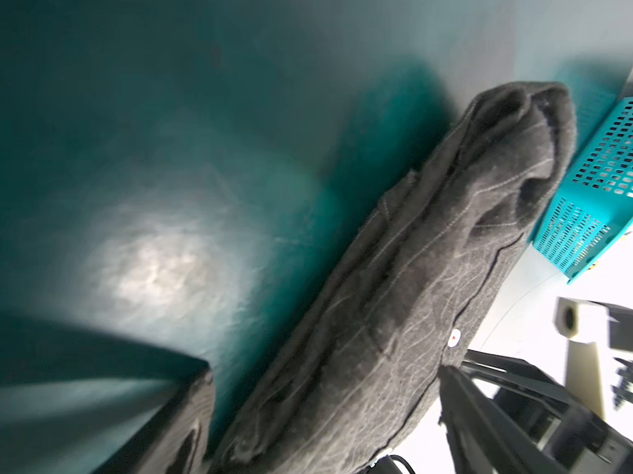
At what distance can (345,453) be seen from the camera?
11.1 centimetres

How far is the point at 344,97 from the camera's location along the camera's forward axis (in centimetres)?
7.1

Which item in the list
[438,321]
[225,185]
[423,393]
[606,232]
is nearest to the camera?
[225,185]

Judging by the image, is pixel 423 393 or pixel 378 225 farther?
pixel 423 393

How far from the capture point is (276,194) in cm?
7.3

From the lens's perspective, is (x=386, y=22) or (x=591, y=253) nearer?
(x=386, y=22)

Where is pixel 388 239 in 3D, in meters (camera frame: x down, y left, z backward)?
(0.001, -0.024, -0.093)

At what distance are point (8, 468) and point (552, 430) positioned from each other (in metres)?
0.306

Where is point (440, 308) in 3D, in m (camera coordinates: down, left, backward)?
(0.027, -0.051, -0.113)

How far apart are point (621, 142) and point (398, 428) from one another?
1.787 ft

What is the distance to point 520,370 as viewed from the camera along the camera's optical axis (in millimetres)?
253

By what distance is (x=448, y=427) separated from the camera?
8.9 centimetres

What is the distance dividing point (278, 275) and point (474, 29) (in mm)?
103

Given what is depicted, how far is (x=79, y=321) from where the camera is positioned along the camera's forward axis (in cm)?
5.8

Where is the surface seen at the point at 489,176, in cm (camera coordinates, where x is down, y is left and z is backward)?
(-1.6, -4.9, -7.7)

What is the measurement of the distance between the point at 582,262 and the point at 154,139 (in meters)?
0.701

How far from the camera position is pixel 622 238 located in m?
0.593

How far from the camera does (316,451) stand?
0.311ft

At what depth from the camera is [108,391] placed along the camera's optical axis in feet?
0.236

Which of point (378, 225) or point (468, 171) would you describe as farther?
point (378, 225)

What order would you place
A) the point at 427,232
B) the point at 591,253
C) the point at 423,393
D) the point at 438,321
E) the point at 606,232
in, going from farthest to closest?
the point at 591,253 > the point at 606,232 > the point at 423,393 > the point at 438,321 > the point at 427,232

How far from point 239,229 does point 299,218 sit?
0.019m

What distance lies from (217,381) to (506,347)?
2.515 feet
